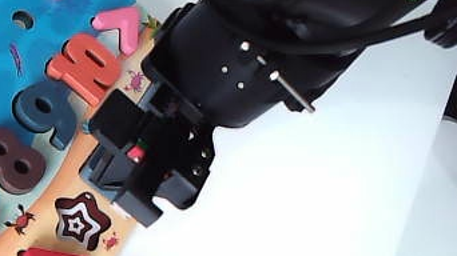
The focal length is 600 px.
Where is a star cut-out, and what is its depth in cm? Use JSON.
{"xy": [82, 223], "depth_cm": 37.1}
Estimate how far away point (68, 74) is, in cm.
39.8
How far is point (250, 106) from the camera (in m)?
0.243
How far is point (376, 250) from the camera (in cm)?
43.5
